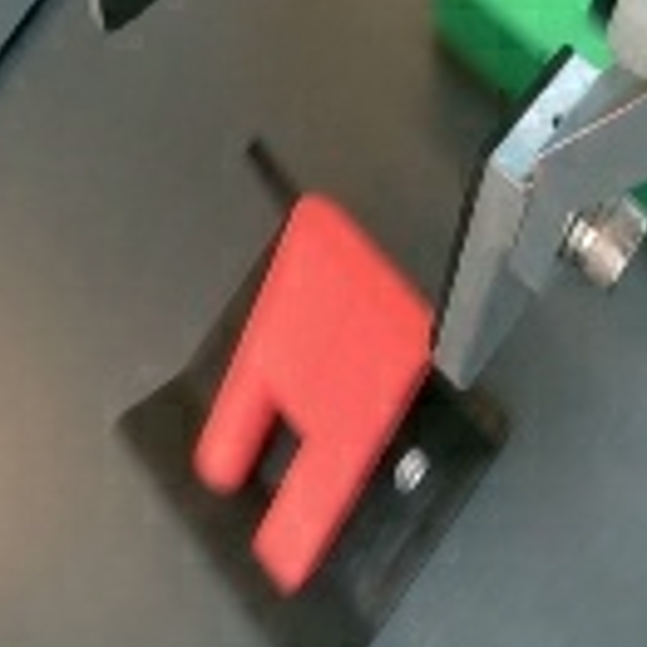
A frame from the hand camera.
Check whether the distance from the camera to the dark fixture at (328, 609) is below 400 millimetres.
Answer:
yes
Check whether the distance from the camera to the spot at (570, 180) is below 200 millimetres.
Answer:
yes
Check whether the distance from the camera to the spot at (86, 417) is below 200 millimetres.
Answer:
no
